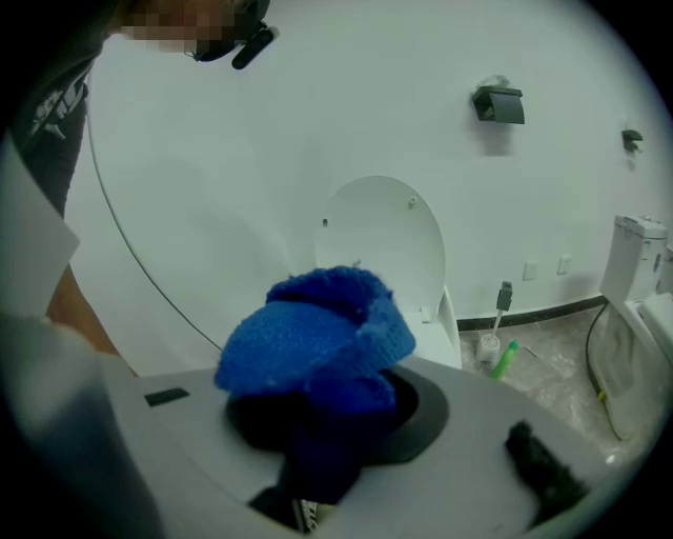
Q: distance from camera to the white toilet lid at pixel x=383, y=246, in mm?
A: About 422mm.
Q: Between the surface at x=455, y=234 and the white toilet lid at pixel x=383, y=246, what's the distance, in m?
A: About 0.397m.
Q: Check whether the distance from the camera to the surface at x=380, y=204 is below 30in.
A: Yes.
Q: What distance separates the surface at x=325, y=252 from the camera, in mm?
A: About 492mm.
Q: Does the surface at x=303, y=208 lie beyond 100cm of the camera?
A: No.
